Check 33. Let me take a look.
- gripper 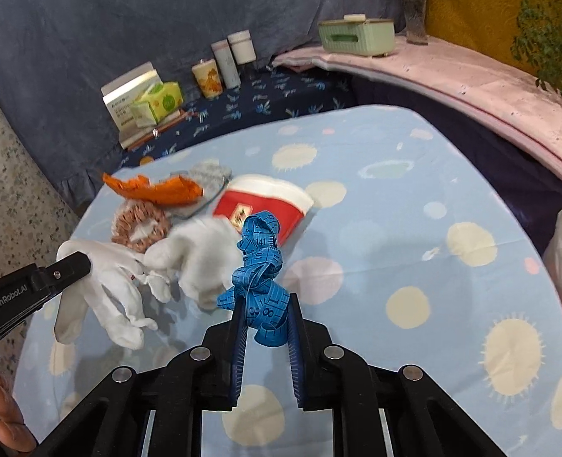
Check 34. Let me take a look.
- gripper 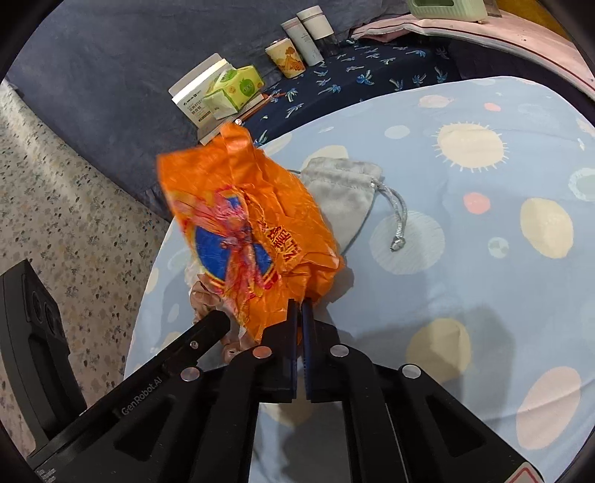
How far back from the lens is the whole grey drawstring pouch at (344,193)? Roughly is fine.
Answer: ~16 cm.
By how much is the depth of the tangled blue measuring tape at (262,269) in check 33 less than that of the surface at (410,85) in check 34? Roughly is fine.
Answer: 28 cm.
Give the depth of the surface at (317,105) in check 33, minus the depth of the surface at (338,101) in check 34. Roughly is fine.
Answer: 31 cm.
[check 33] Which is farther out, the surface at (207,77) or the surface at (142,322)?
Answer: The surface at (207,77).
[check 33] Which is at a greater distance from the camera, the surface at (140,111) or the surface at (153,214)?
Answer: The surface at (140,111).
